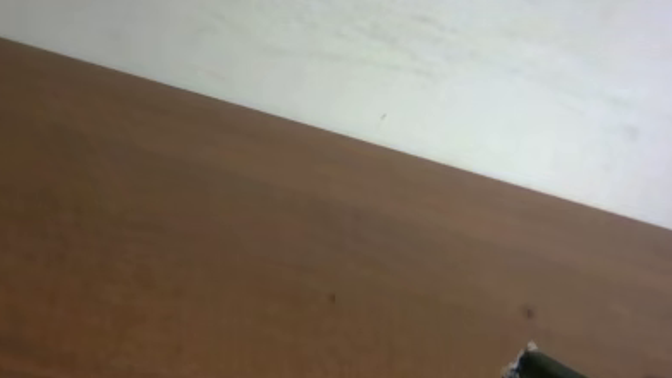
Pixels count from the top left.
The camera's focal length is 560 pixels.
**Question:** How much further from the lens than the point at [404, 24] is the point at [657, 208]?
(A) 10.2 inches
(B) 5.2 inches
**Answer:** B

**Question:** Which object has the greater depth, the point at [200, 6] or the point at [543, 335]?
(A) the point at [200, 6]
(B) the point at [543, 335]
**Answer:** A

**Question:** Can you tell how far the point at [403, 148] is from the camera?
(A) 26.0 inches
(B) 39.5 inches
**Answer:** A

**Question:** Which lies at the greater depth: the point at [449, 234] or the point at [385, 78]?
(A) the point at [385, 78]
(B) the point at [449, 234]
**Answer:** A

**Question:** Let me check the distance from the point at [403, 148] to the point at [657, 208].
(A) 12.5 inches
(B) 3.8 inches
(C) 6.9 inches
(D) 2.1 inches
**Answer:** A

